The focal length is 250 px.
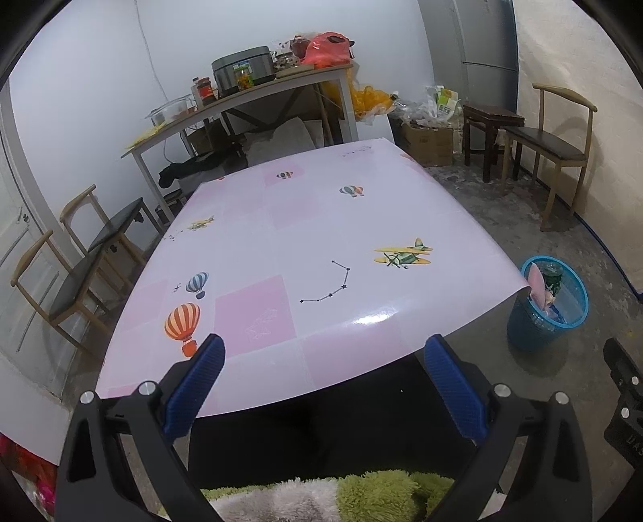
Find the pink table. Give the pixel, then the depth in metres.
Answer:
(281,249), 0.338 metres

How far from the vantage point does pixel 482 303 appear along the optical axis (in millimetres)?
209

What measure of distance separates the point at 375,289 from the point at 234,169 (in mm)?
1270

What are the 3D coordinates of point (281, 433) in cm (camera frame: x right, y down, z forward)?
(-3.6, 14.6, 18.2)

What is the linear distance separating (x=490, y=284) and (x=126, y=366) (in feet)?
1.51

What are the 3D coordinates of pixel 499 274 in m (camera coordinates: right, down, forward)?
(0.200, 0.006, 0.225)

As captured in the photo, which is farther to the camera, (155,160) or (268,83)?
(155,160)

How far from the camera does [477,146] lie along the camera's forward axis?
1.34 meters

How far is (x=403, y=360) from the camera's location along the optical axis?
210 mm

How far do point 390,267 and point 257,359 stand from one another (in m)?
0.17

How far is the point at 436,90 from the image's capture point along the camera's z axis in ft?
4.82

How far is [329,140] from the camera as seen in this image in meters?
1.49

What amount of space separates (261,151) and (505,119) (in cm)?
142.1

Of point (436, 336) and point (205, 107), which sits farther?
point (205, 107)

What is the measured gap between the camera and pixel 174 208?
1.51 m

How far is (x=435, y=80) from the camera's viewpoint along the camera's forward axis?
58.54 inches

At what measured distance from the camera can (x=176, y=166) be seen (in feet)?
3.67

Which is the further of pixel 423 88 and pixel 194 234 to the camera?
pixel 423 88
